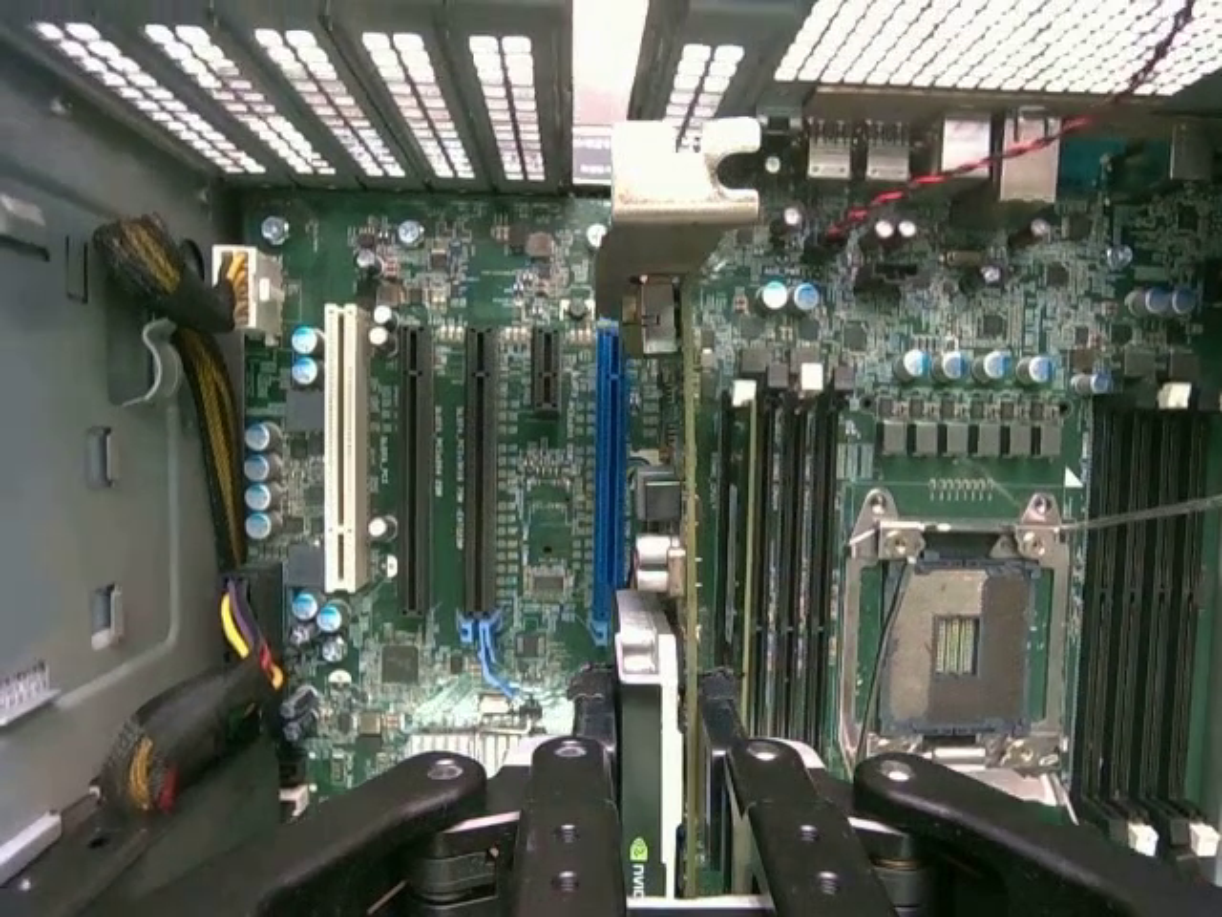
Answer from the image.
Question: the depth at the motherboard?
Answer: The depth of the motherboard is 9.4 in.

Question: Would you mind estimating how wide the empty processor socket is?
Answer: The real width of the empty processor socket is roughly 1.8 in.

Question: distance camera the empty processor socket
Answer: The distance between the lens and the empty processor socket is 9.7 in.

